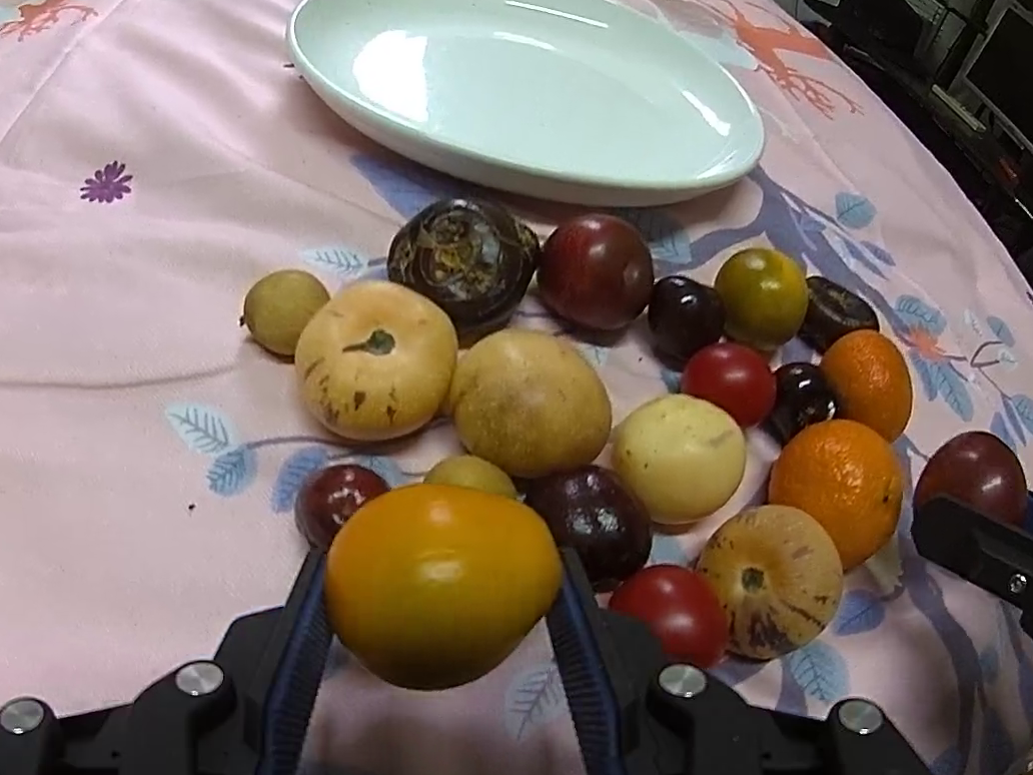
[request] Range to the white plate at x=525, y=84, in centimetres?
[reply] Approximately 30.0 centimetres.
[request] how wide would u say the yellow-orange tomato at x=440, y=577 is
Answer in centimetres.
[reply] Approximately 3.5 centimetres.
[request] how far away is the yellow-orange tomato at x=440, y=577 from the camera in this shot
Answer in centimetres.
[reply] Approximately 9.4 centimetres.
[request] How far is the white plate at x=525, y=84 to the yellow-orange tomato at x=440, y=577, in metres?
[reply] Approximately 0.291 metres.
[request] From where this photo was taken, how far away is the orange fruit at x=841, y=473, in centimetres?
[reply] Approximately 14.9 centimetres.
